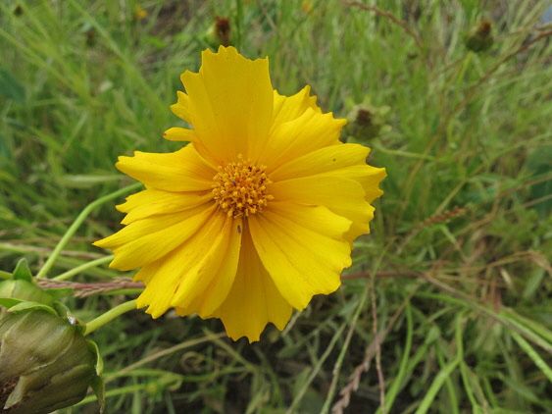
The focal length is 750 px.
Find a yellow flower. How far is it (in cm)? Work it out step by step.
Location: (245, 202)
Opposite edges: (186, 314), (307, 87)
Size in pixels = sqrt((307 - 186)^2 + (314 - 87)^2) = 257 px
Physical size ≈ 5.2 cm
Distance = focal length * physical size / size in pixels = 750 * 5.2 / 257 = 15.2 cm
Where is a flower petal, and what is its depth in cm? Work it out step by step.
Location: (252, 298)
Opposite edges: (246, 224), (252, 341)
Size in pixels = sqrt((252 - 246)^2 + (341 - 224)^2) = 117 px
Physical size ≈ 2.4 cm
Distance = focal length * physical size / size in pixels = 750 * 2.4 / 117 = 15.4 cm
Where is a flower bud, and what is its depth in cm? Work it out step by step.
Location: (367, 121)
Opposite edges: (346, 129), (388, 113)
Size in pixels = sqrt((388 - 346)^2 + (129 - 113)^2) = 45 px
Physical size ≈ 1.1 cm
Distance = focal length * physical size / size in pixels = 750 * 1.1 / 45 = 18.3 cm
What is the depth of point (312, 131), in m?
0.15
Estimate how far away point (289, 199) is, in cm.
15.7
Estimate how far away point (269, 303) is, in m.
0.15
